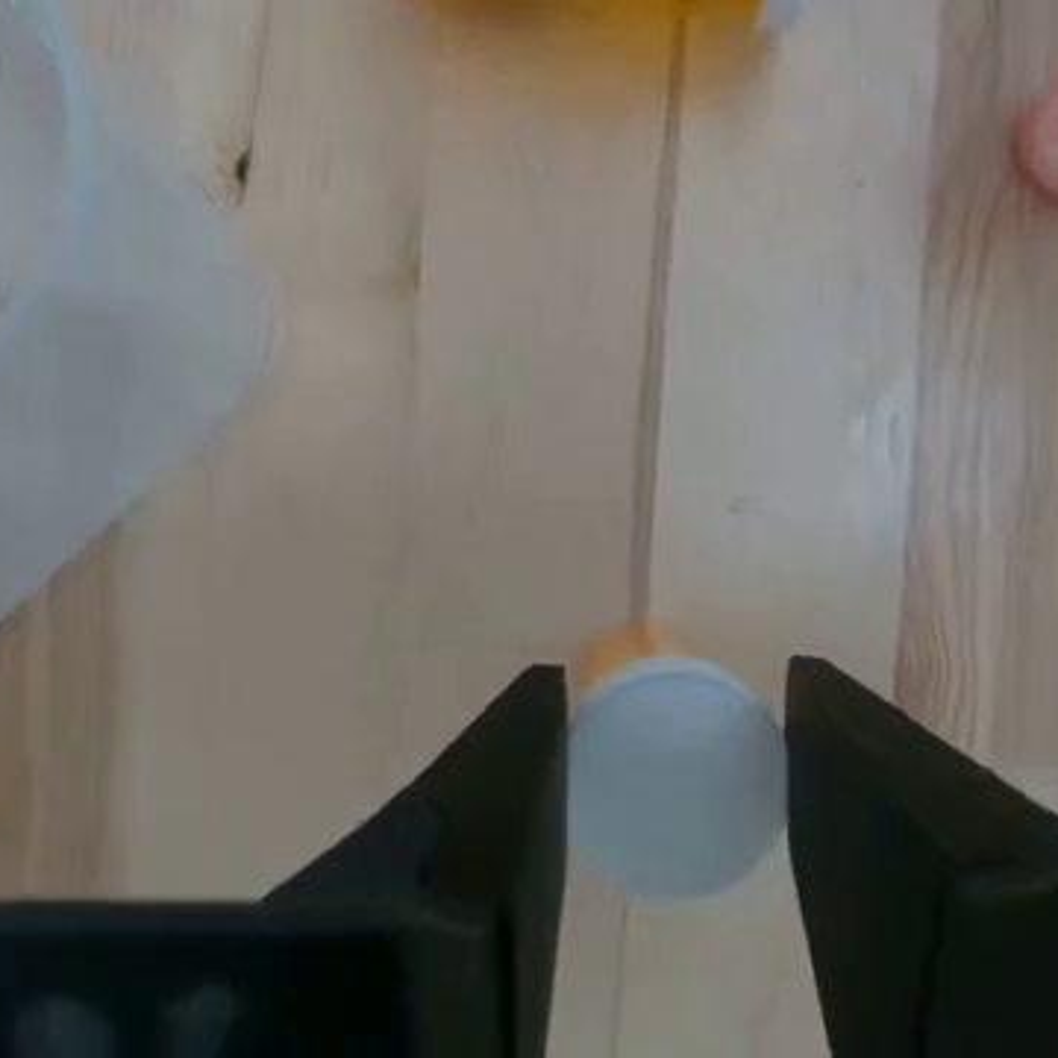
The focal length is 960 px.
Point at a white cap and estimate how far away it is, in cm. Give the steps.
Position in the image: (680, 747)
Edge pixels: (677, 659), (677, 897)
Size in pixels = 897 − 659 = 238 px
Physical size ≈ 2.7 cm
Distance = focal length × physical size / size in pixels = 960 × 2.7 / 238 = 10.9 cm
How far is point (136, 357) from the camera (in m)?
0.174
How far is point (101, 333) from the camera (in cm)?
17.4
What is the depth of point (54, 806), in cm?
17.4
